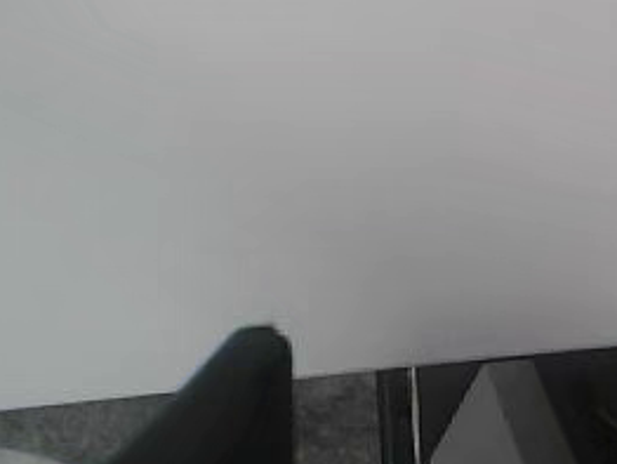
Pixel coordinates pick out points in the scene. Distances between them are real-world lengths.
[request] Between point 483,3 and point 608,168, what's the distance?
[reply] Around 57mm.
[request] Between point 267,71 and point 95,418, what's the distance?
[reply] Around 908mm.
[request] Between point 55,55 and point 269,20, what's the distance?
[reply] Around 56mm.
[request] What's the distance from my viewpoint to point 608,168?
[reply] That's 312mm.
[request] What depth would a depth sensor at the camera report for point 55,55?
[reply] That's 311mm.
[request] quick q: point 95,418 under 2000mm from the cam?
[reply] yes
